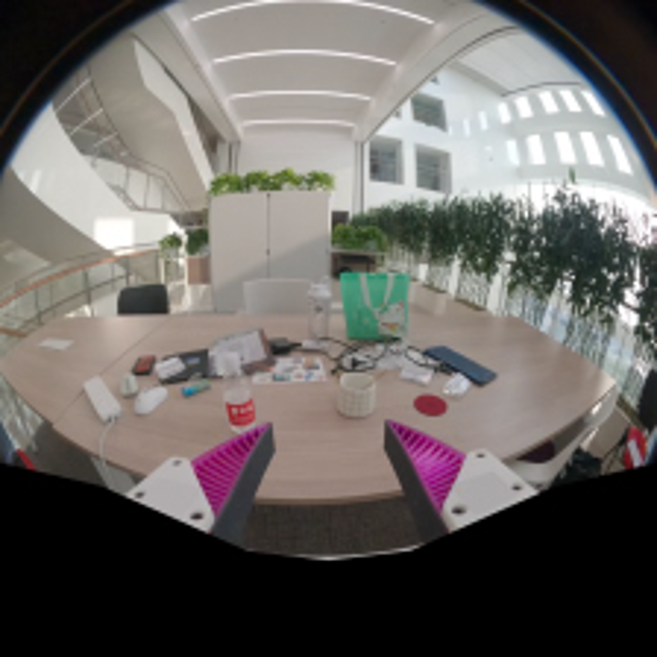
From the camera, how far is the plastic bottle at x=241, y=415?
It's 45.3cm away.

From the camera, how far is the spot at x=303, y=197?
It's 284.5cm away.

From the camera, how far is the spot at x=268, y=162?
It's 614.0cm away.

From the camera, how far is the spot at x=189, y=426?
It's 46.6cm away.

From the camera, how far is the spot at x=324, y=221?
It's 297.8cm away.

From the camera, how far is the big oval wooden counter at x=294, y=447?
It's 45.1cm away.

